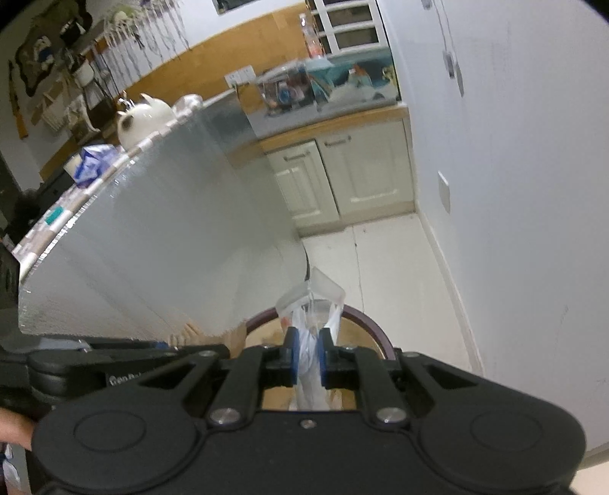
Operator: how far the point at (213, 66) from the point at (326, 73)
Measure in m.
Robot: Approximately 0.826m.
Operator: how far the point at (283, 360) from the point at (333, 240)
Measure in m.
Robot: Approximately 1.161m.
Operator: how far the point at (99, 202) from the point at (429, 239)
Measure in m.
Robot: Approximately 1.061m.
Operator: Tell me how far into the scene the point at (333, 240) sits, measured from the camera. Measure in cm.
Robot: It's 124.4cm away.
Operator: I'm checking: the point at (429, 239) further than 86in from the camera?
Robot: no
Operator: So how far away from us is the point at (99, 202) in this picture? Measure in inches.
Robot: Estimated at 11.8in.
